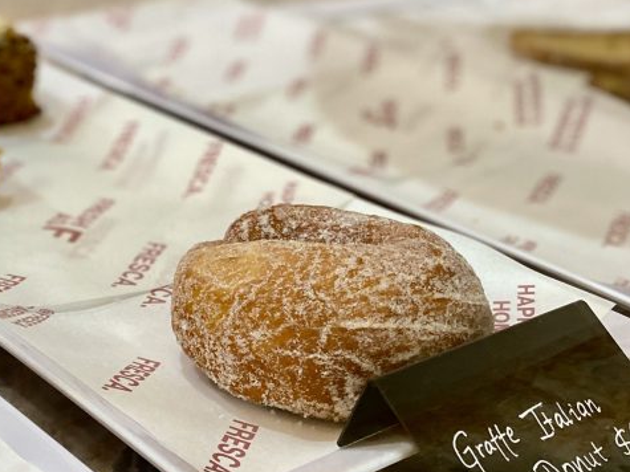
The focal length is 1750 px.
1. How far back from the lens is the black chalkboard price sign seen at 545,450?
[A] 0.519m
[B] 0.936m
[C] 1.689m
A
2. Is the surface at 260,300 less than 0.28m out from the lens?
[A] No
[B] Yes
A
